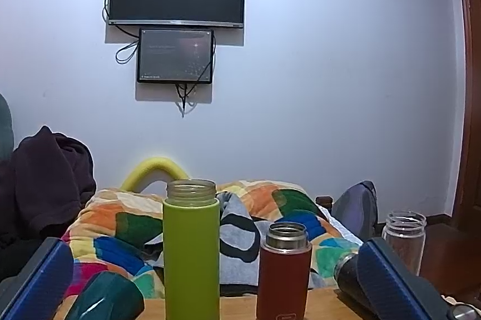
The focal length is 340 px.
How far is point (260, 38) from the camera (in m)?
1.868
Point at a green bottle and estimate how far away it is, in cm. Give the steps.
Location: (189, 206)
Edge pixels: (164, 258), (218, 258)
Size in pixels = 218 − 164 = 54 px
Physical size ≈ 5.9 cm
Depth = focal length × physical size / size in pixels = 340 × 5.9 / 54 = 37.1 cm
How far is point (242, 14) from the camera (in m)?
1.782
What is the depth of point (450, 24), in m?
2.055
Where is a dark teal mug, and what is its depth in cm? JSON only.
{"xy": [109, 302], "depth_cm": 31.9}
